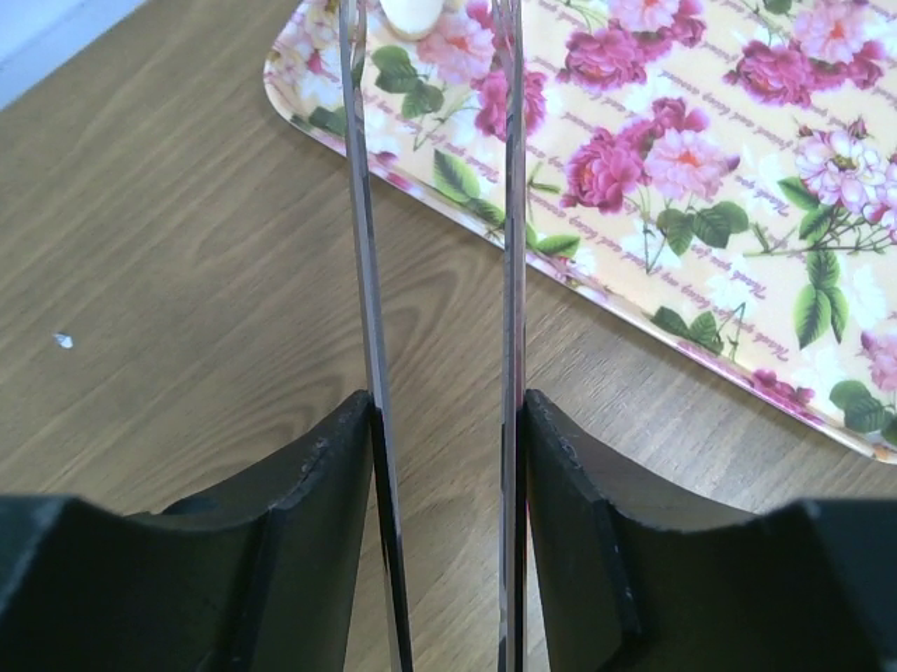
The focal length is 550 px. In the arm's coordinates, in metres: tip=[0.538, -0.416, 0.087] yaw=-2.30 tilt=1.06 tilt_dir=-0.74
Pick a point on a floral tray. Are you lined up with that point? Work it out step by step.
Floral tray: at (711, 139)
Spot straight below the gripper: (447, 415)
Error right in the image ≈ 0.110 m
Error up in the image ≈ 0.111 m
Image right, in the arm's axes = (cos(yaw), sin(yaw)) = (cos(-2.30), sin(-2.30)) = (-0.666, -0.746)
Image up, in the arm's axes = (-sin(yaw), cos(yaw)) = (0.746, -0.666)
Move = error right × image right + error up × image up = 0.110 × (-0.666, -0.746) + 0.111 × (0.746, -0.666) = (0.010, -0.156) m
Goal = tip + move = (0.538, -0.416) + (0.010, -0.156) = (0.548, -0.572) m
Length of the move = √(0.010² + (-0.156)²) = 0.156 m
Lined up (within 0.02 m)? 0.156 ≥ 0.02, so no
